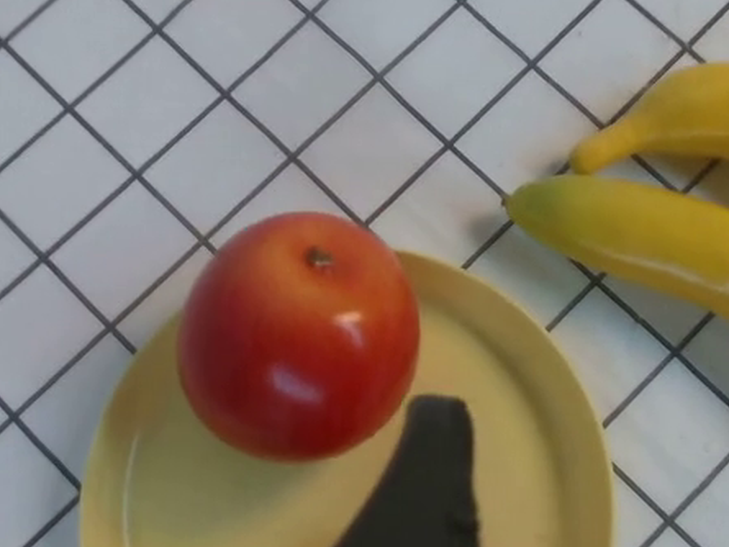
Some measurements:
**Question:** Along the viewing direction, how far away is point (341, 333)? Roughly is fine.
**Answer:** The depth is 29 centimeters.

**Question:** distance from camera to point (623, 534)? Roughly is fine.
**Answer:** The camera is 35 centimeters from point (623, 534).

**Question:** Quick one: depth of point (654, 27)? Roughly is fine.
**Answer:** Somewhere near 39 centimeters.

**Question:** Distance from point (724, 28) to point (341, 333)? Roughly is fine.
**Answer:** Best guess: 21 centimeters.

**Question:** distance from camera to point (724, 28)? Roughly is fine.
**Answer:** Depth: 38 centimeters.

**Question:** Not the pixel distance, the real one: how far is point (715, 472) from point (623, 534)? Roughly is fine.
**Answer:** 4 centimeters

